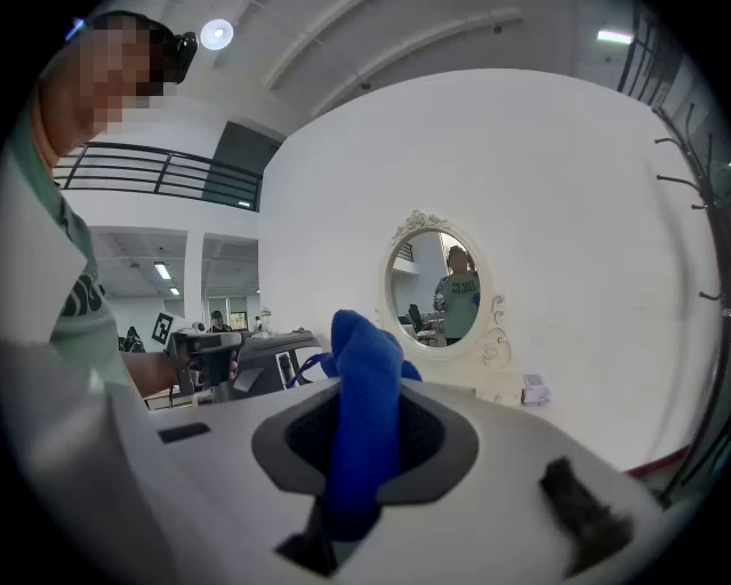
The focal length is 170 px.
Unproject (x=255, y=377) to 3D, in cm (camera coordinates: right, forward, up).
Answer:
(-51.1, 65.6, -39.3)

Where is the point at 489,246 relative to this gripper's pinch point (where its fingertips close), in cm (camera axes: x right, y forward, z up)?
(50.8, 50.7, 23.8)

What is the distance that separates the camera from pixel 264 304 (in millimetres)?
2179

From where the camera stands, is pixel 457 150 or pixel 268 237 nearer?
pixel 457 150

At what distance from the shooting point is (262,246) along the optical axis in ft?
7.405

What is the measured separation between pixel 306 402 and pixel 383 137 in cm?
139.0

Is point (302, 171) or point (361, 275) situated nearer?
point (361, 275)

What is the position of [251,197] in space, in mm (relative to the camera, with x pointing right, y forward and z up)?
(-2051, 2500, 1667)

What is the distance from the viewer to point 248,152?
8.538 ft

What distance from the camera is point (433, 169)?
0.744 metres

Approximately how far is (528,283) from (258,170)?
4.316 meters

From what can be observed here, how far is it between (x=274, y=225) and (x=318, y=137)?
1.169 m

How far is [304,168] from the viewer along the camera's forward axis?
5.184ft

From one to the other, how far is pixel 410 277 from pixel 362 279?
304 millimetres

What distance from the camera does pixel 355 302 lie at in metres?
1.092

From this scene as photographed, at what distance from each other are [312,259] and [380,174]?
2.780ft

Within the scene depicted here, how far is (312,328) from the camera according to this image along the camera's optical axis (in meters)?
1.413

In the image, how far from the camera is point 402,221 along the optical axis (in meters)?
0.867

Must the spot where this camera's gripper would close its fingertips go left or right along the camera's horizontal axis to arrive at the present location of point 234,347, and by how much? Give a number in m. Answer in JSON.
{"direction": "left", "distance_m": 0.222}

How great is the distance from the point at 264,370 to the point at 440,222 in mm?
1080

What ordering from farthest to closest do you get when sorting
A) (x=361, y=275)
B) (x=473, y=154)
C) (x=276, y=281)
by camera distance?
(x=276, y=281) → (x=361, y=275) → (x=473, y=154)

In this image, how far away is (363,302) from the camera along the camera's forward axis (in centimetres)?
104.9

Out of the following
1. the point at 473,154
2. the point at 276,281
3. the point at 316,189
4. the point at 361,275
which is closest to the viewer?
the point at 473,154

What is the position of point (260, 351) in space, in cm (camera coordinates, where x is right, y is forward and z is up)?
(-52.2, 74.2, -29.4)

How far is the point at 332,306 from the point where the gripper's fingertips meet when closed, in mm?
1159

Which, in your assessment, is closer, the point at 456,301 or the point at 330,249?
the point at 456,301

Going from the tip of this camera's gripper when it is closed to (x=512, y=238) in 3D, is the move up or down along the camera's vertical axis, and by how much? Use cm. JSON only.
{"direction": "up", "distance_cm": 26.5}
